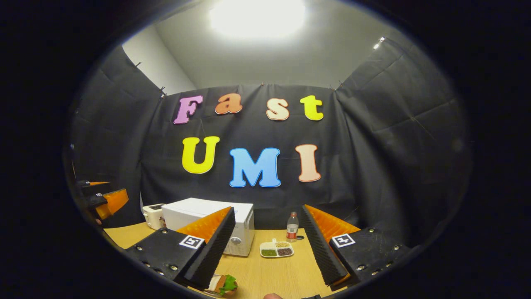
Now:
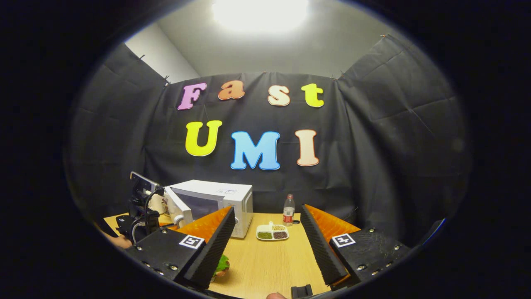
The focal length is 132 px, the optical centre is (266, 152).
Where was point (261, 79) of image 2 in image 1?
[259, 92]
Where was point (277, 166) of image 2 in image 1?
[278, 183]
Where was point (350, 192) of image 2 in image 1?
[354, 205]
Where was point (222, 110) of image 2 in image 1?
[219, 125]
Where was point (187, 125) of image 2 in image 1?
[184, 141]
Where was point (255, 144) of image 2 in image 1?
[255, 161]
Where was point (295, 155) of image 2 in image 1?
[297, 171]
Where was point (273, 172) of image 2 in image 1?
[274, 189]
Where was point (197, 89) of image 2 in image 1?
[194, 102]
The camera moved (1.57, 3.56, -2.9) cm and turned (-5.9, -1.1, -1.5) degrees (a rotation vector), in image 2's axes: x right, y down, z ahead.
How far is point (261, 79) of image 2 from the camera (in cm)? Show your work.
In image 1: (259, 92)
Lens distortion: too large to triangulate
Depth by eye ≈ 100.2 cm
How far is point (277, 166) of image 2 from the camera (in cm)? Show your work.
In image 1: (278, 183)
Lens distortion: small
Without the rotation = (278, 183) rotated by (5.9, 1.1, 1.5) degrees = (280, 169)
Shift in x = 280 - 277 = 3 px, too small to triangulate
Depth by eye ≈ 88.2 cm
